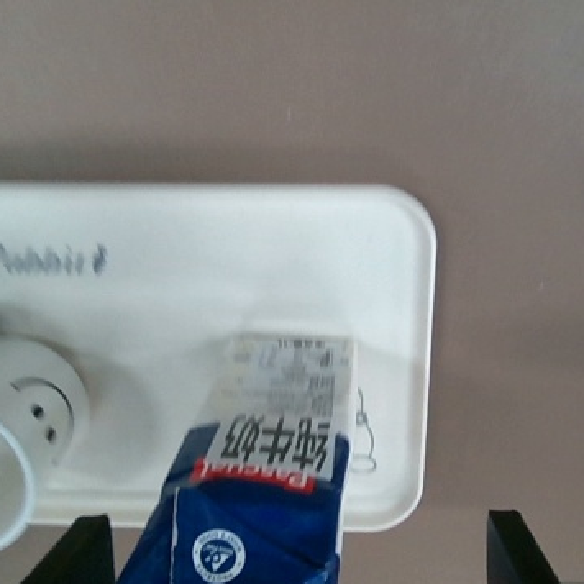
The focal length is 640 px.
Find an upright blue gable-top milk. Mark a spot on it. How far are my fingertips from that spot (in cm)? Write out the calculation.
Where the fingertips would meet: at (299, 522), depth ≈ 16.4 cm
Upright blue gable-top milk: at (253, 525), depth ≈ 21.2 cm
Forward = object depth − fingertip depth = 21.2 − 16.4 = 4.8 cm
Right of the fingertips ≈ -1.9 cm
Down from the fingertips ≈ 1.9 cm
Distance = √(forward² + right² + down²) = √(4.8² + (-1.9)² + 1.9²) = 5.5 cm
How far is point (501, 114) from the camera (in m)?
0.345
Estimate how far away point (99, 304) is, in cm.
37.8
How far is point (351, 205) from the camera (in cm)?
35.6
